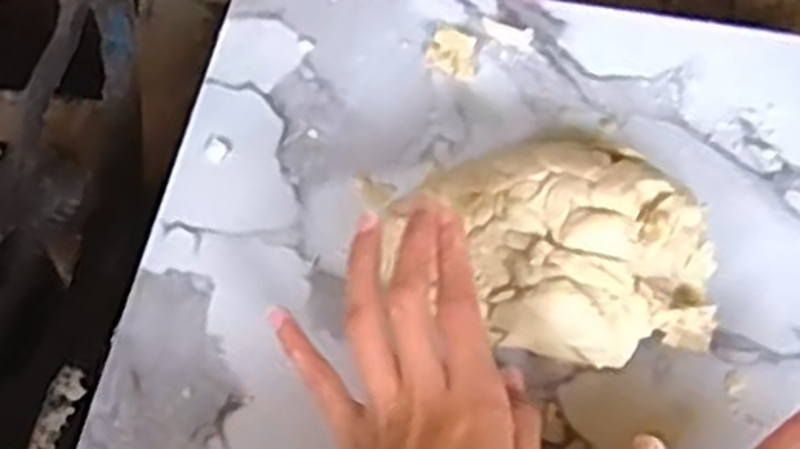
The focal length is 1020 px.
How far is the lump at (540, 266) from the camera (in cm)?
44.5
